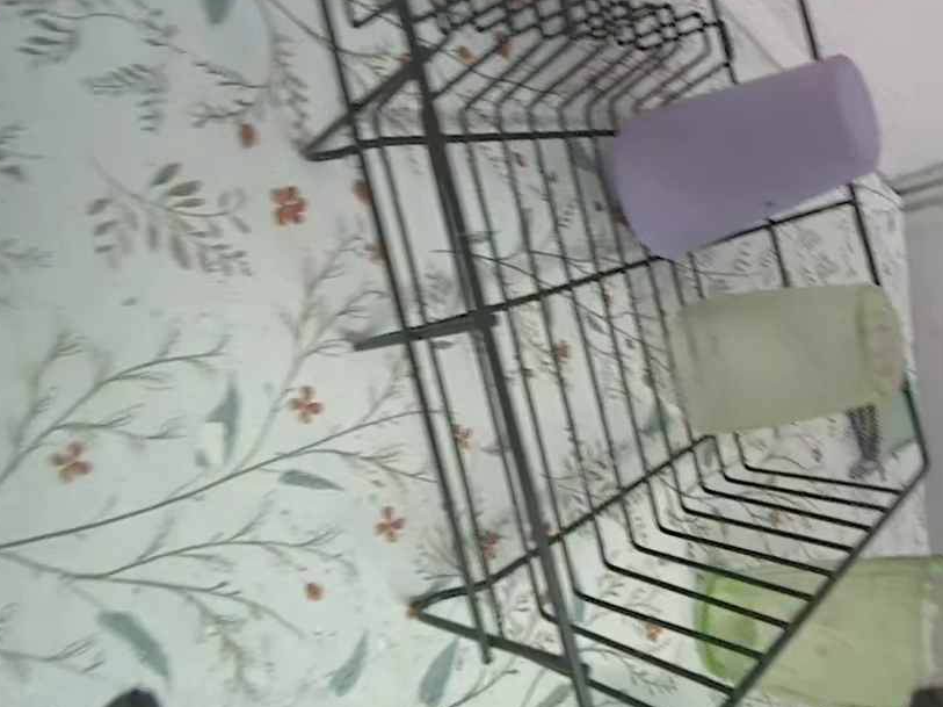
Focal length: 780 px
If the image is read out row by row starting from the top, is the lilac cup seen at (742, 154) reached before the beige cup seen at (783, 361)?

yes

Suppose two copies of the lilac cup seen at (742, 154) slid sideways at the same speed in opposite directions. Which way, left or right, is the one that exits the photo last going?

left

